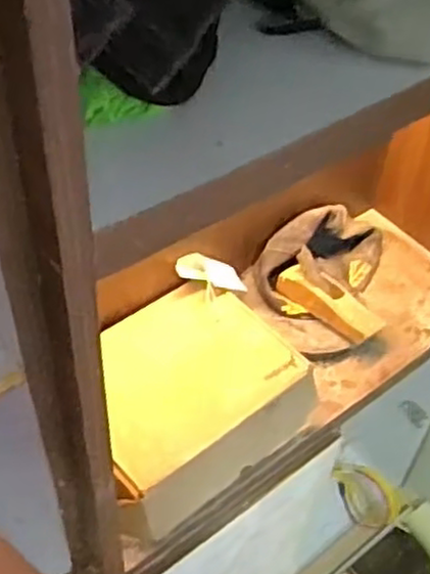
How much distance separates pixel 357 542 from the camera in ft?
4.770

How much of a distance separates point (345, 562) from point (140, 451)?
81.4cm

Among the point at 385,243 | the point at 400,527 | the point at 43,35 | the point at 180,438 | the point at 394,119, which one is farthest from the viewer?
the point at 400,527

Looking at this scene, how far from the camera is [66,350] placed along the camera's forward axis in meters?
0.488

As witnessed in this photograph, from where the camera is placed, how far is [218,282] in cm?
96.6

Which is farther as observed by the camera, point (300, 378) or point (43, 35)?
point (300, 378)

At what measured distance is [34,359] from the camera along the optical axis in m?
0.504

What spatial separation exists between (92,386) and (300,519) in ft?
1.993

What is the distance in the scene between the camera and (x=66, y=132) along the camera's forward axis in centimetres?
36.1

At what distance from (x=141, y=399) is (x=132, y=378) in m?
0.031

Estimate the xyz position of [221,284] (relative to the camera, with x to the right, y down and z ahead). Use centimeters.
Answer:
(0.9, -0.2, 97.3)

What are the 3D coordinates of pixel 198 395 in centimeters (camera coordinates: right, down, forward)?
(-1.9, 12.8, 86.5)

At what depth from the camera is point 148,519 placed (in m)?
0.791

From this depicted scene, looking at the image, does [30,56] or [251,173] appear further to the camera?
[251,173]

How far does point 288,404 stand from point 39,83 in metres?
0.626

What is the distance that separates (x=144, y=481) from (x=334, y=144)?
1.422 ft

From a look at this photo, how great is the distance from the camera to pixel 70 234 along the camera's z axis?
409 millimetres

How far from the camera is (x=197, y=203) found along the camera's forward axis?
0.471 meters

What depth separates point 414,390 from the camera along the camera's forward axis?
133.3 centimetres

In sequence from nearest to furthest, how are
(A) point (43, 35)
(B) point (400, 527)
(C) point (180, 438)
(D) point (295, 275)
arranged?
(A) point (43, 35) → (C) point (180, 438) → (D) point (295, 275) → (B) point (400, 527)

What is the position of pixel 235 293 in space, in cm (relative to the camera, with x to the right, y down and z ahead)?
(2.8, 0.9, 99.8)

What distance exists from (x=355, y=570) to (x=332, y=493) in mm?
155

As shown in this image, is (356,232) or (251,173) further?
(356,232)
